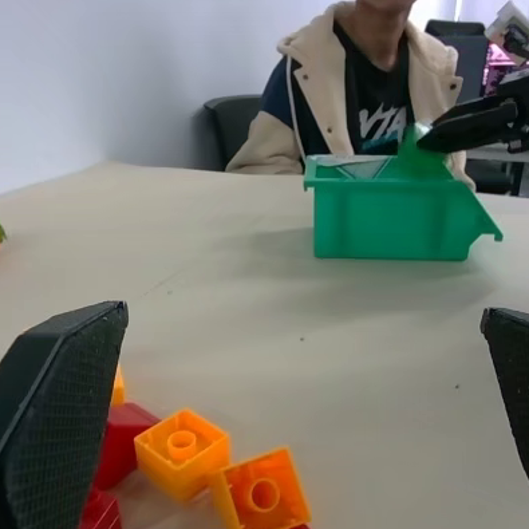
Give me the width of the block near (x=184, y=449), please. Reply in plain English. Close to 3.5 cm.
